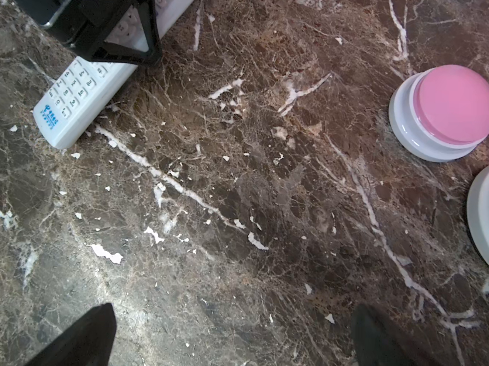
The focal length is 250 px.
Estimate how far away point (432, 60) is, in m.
0.266
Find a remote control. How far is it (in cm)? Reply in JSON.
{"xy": [85, 86], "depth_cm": 21.4}
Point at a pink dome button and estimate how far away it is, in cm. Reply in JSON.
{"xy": [454, 96], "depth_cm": 22.1}
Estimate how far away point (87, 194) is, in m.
0.233
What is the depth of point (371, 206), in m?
0.233
